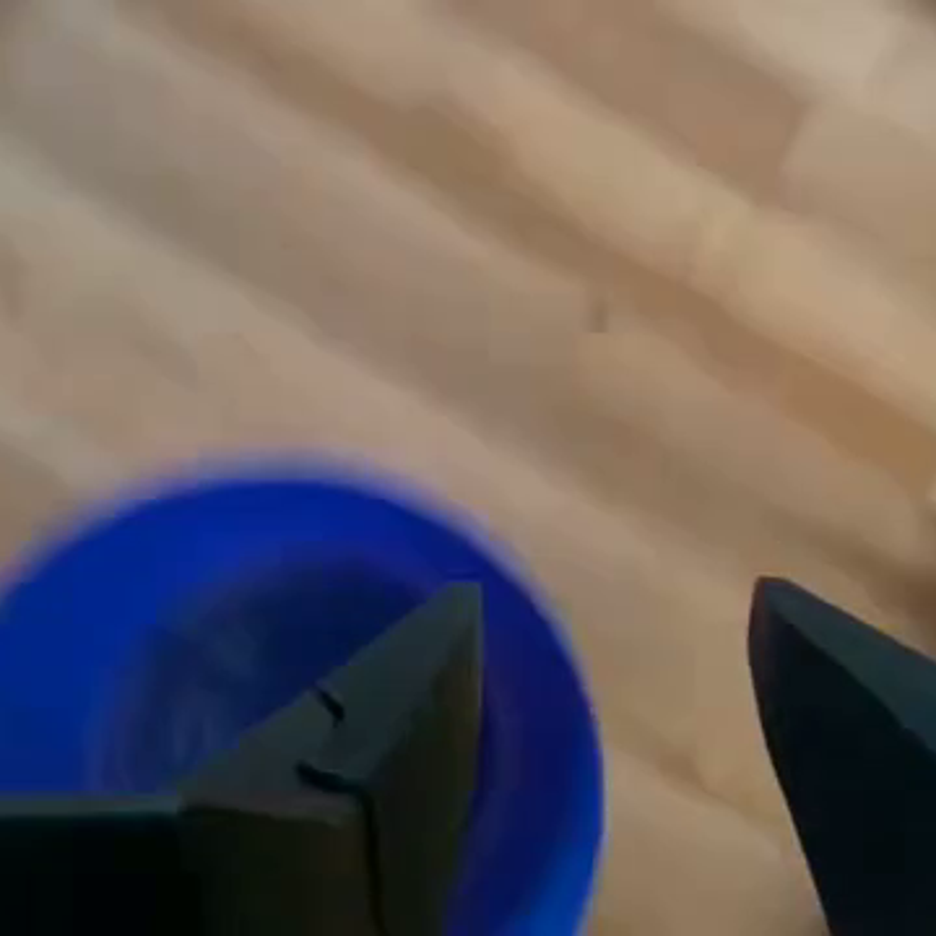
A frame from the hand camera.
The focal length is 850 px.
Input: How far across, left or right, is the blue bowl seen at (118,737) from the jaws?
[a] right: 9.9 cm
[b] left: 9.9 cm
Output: b
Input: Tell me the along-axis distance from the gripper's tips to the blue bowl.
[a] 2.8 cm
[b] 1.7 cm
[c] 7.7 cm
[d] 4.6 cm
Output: d
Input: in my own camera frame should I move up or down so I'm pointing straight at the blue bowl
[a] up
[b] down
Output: b
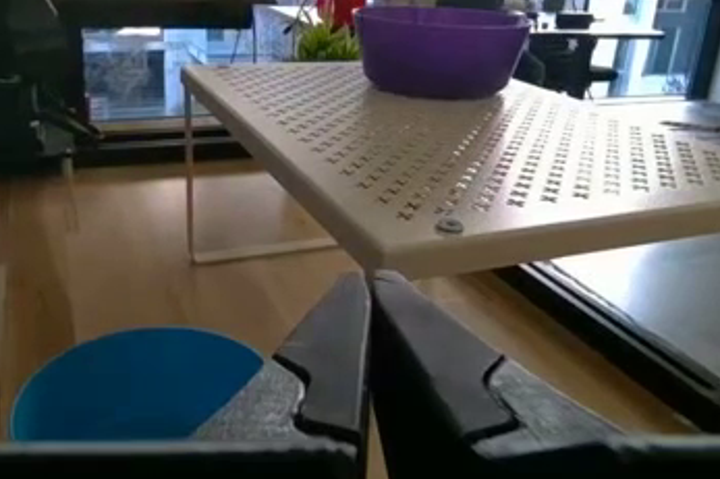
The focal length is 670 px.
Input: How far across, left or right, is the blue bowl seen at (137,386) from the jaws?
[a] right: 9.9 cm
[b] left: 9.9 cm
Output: b
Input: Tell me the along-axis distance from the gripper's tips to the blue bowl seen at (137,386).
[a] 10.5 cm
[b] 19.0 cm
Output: b
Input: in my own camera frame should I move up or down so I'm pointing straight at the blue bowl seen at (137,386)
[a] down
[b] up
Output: a
